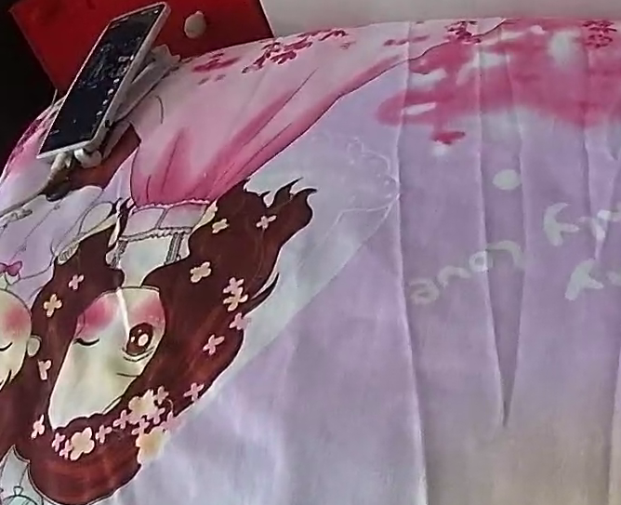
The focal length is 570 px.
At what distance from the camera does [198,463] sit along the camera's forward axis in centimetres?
22.7

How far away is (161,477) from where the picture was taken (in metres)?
0.230

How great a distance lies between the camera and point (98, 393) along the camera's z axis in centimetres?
27.7

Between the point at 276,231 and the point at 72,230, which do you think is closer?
the point at 276,231

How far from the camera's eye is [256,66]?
44.6 centimetres

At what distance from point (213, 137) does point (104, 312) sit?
0.143m

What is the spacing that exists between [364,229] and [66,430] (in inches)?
7.27

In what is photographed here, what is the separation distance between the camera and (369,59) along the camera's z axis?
1.296ft

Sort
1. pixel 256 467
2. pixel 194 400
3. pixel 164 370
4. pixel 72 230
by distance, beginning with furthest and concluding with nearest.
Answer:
pixel 72 230 → pixel 164 370 → pixel 194 400 → pixel 256 467

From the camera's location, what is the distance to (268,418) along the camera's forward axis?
0.229 m

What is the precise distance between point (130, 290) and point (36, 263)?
9.6cm

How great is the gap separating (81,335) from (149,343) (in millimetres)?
56

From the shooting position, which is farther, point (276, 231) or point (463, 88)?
point (463, 88)

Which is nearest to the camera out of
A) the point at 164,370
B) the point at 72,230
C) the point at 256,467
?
the point at 256,467

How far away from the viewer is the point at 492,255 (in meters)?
0.247

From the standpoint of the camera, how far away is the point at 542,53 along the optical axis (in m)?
0.344

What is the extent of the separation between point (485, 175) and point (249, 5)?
12.58 inches

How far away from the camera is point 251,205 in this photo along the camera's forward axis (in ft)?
1.062

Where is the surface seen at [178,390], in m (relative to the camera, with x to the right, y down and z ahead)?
(-0.064, 0.061, 0.258)

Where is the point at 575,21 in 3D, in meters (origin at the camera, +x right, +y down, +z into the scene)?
(0.182, -0.181, 0.370)

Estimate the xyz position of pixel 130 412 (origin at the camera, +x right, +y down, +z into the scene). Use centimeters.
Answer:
(-8.9, 7.2, 26.0)

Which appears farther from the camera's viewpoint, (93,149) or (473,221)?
(93,149)

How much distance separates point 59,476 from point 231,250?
14.6cm
